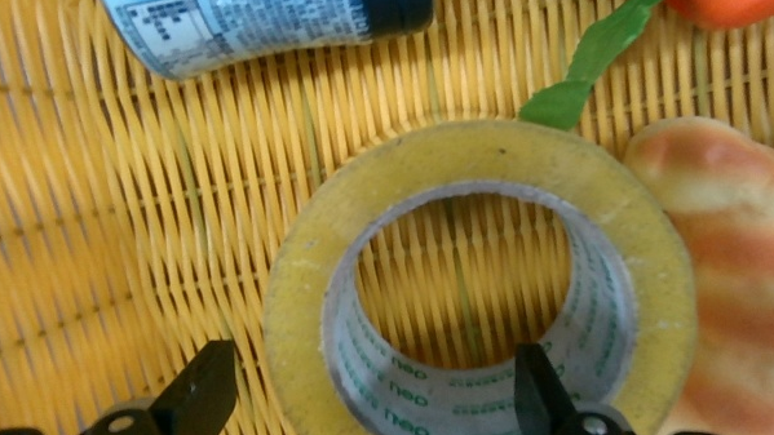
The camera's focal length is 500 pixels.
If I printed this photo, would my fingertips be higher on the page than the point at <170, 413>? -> Yes.
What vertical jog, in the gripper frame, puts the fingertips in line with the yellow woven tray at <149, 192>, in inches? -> Move 2.0in up.
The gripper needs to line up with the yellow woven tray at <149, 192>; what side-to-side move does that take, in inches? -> Maybe 3.2in to the left.
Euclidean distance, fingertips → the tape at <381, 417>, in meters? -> About 0.024m straight-line.
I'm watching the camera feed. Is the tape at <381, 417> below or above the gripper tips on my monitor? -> In the photo, the tape at <381, 417> is below the gripper tips.
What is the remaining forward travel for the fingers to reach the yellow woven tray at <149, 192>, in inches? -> About 0.7in.
